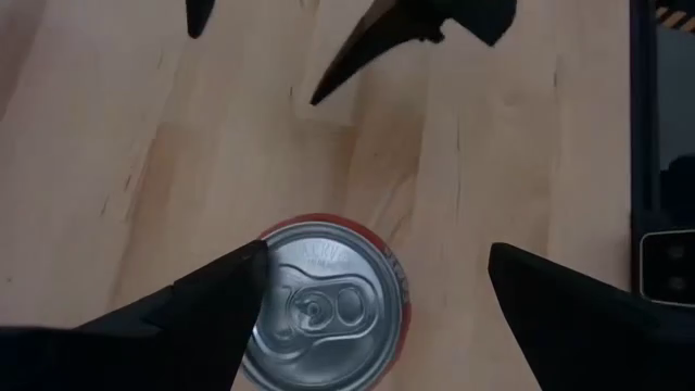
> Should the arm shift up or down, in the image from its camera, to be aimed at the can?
Down
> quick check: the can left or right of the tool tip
Left
